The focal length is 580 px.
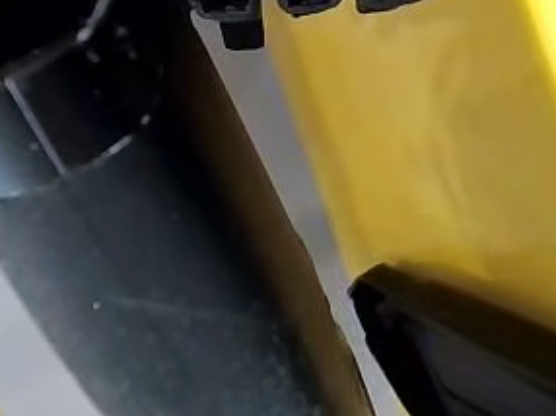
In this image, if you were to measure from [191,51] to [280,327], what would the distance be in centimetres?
3.9

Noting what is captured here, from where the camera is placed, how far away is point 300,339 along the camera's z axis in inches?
3.38

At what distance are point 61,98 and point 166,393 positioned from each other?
41mm

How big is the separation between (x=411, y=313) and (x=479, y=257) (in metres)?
0.06

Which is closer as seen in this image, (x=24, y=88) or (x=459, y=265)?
(x=24, y=88)

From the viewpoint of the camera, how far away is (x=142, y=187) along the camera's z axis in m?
0.07

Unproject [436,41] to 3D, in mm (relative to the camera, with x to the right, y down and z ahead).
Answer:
(86, -91, 319)

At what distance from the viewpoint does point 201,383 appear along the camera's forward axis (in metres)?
0.08

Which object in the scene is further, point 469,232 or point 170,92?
point 469,232

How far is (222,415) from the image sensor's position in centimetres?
8.1

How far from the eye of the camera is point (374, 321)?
1.412 feet

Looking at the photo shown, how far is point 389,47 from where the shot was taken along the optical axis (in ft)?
1.21

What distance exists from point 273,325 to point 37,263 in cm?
3.2

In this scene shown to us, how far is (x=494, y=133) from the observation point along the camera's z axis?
302 mm

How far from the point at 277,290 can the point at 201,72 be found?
3.1cm

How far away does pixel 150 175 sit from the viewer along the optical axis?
65 mm

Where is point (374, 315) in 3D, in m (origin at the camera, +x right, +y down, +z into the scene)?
(0.067, 0.074, 0.428)

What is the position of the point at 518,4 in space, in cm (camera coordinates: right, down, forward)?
(10.4, -8.8, 25.4)

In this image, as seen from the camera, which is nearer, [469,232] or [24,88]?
[24,88]

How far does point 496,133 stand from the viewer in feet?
0.98

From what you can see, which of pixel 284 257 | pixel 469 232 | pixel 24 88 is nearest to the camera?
pixel 24 88

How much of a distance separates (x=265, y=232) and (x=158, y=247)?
16mm

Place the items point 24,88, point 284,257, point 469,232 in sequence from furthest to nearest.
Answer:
point 469,232
point 284,257
point 24,88
